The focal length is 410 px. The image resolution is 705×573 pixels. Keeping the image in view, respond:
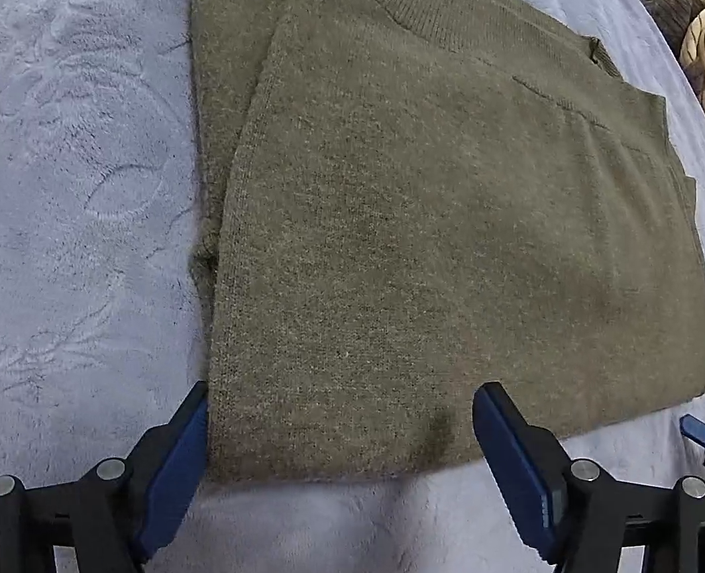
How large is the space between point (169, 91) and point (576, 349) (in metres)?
0.21

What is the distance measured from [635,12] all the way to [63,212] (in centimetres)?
66.2

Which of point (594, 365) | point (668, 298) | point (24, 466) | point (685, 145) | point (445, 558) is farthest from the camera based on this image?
point (685, 145)

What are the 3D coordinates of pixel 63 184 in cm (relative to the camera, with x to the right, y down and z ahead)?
(-9.0, -3.1, 10.2)

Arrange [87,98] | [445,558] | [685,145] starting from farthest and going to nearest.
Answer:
[685,145]
[445,558]
[87,98]

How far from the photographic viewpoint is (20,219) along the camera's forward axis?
94mm

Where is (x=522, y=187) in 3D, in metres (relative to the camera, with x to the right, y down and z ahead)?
(0.078, -0.045, 0.173)

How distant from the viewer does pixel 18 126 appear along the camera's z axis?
0.313 ft

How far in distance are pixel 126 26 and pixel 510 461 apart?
0.19m

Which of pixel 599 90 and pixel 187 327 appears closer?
pixel 187 327

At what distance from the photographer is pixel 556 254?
176mm

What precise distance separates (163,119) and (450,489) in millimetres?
172

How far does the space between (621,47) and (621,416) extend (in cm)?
35.7

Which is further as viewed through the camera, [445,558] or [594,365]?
[594,365]

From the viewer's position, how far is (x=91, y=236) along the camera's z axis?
0.10 meters

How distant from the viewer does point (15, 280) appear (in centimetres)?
9.2

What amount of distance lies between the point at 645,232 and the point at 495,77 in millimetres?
158

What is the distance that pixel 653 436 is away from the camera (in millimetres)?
216

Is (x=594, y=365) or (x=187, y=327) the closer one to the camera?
(x=187, y=327)

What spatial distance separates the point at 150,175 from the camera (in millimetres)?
114

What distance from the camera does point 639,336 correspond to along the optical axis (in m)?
0.21

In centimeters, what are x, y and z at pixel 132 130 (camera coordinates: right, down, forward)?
(-7.2, -5.1, 11.3)

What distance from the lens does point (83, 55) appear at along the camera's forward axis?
0.11 m
